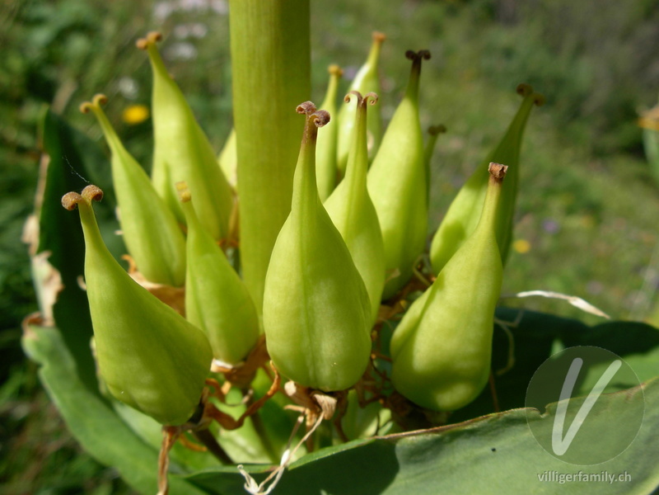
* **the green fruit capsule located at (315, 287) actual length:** 4 cm
